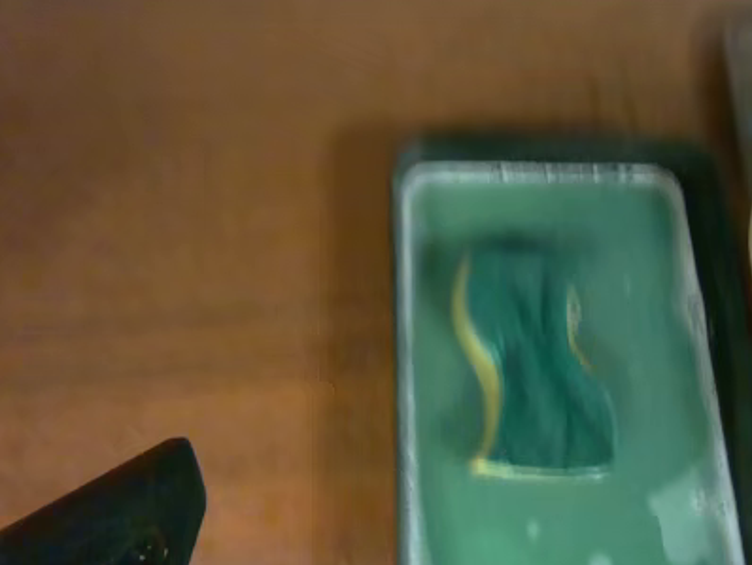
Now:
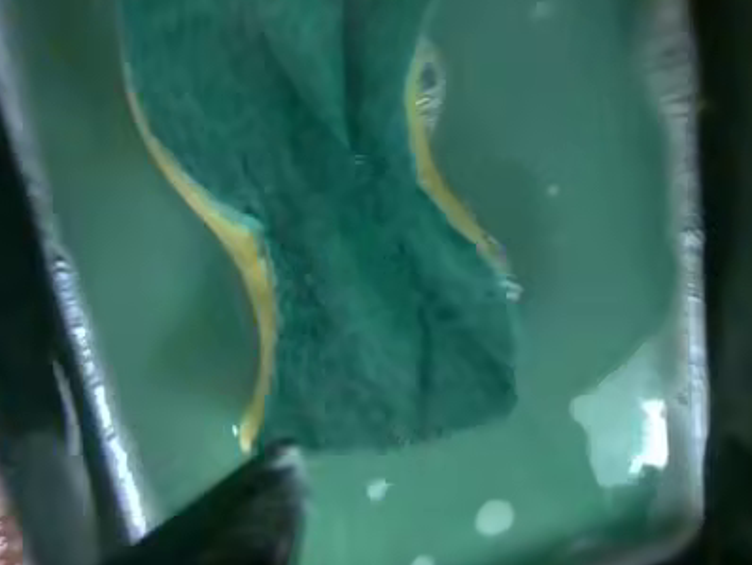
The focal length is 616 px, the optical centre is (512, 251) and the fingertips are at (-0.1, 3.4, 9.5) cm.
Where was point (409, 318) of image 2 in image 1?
[565, 410]
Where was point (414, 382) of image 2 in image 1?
[563, 437]
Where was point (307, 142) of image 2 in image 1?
[525, 325]
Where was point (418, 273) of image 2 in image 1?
[570, 389]
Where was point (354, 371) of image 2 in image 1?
[536, 427]
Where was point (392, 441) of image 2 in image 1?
[550, 462]
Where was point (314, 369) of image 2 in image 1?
[517, 424]
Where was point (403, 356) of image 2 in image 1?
[560, 429]
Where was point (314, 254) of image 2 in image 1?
[524, 368]
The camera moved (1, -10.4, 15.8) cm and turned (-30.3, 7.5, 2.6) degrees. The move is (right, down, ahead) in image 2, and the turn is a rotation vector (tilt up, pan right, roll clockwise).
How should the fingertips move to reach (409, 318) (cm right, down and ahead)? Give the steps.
Match in image 1: (565, 410)
Lens distortion: small
With the camera's turn undone = (565, 410) rotated by (30.3, -7.5, -2.6) degrees = (482, 75)
Parallax in y = 75 − 318 = -243 px
Pixels from centre = 75 − 251 = -176 px
Depth = (focal length × move down − pixels from centre × move ahead) / parallax = (616 × (-10.4) − (-176) × 15.8) / (-243) = (-6406.4 − (-2780.8)) / (-243) = -3625.6 / (-243) = 14.9 cm
Right of the camera = (x − centre x) × depth / focal length = (409 − 512) × 14.9 / 616 = -2.5 cm
Down from the camera = (y − centre y) × depth / focal length = (318 − 251) × 14.9 / 616 = 1.6 cm
Offset = (right, down, depth) − fingertips = (-2.5, 1.6, 14.9) − (-0.1, 3.4, 9.5) = (-2.4, -1.8, 5.4) cm
Between the fingers? no
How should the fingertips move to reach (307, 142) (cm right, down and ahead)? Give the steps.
Match in image 1: (525, 325)
Lens distortion: small
With the camera's turn undone = (525, 325) rotated by (30.3, -7.5, -2.6) degrees = (435, -16)
Parallax in y = -16 − 142 = -158 px
Pixels from centre = -16 − 251 = -267 px
Depth = (focal length × move down − pixels from centre × move ahead) / parallax = (616 × (-10.4) − (-267) × 15.8) / (-158) = (-6406.4 − (-4218.6)) / (-158) = -2187.8 / (-158) = 13.8 cm
Right of the camera = (x − centre x) × depth / focal length = (307 − 512) × 13.8 / 616 = -4.6 cm
Down from the camera = (y − centre y) × depth / focal length = (142 − 251) × 13.8 / 616 = -2.4 cm
Offset = (right, down, depth) − fingertips = (-4.6, -2.4, 13.8) − (-0.1, 3.4, 9.5) = (-4.5, -5.8, 4.3) cm
Between the fingers? no
